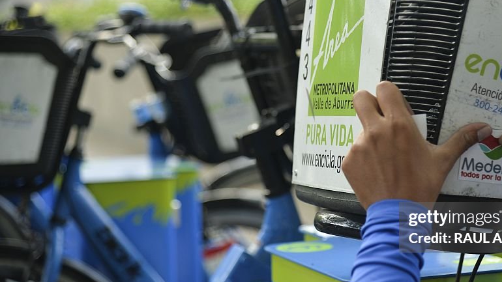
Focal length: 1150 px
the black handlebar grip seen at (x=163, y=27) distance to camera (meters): 2.1
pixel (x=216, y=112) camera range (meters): 2.3
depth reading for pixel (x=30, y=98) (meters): 1.7
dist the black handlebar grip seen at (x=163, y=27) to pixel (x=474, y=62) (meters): 1.2
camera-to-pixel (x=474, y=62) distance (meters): 1.0
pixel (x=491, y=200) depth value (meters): 1.1
